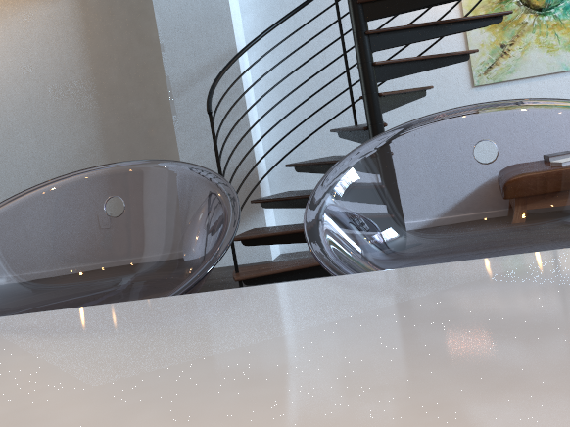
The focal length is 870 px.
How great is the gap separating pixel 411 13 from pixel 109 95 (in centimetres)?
254

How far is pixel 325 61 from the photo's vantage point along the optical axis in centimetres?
670

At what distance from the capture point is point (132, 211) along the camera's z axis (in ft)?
5.06

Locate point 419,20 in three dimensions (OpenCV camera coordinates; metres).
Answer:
(1.01, -1.46, 6.52)

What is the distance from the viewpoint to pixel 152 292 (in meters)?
1.46

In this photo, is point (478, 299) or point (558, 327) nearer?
point (558, 327)

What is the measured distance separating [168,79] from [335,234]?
561cm

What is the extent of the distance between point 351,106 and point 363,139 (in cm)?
79

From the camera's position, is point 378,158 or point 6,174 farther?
point 6,174

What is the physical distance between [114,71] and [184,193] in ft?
19.1

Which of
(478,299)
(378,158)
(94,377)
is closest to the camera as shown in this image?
(94,377)

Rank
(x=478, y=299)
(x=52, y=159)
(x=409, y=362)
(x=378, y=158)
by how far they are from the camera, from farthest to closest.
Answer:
(x=52, y=159), (x=378, y=158), (x=478, y=299), (x=409, y=362)

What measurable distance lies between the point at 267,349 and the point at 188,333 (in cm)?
13

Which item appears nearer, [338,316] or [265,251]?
[338,316]

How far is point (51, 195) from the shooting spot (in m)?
1.55

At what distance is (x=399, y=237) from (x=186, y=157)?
216 inches

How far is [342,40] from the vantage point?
20.1ft

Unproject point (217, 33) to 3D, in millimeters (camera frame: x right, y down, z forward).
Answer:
(-511, -1367, 6542)

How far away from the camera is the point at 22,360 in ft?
2.66

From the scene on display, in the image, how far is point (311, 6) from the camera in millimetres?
6666

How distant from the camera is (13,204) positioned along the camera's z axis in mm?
1529

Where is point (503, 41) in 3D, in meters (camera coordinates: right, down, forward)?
(1.61, -1.27, 6.41)

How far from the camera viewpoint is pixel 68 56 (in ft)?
23.4
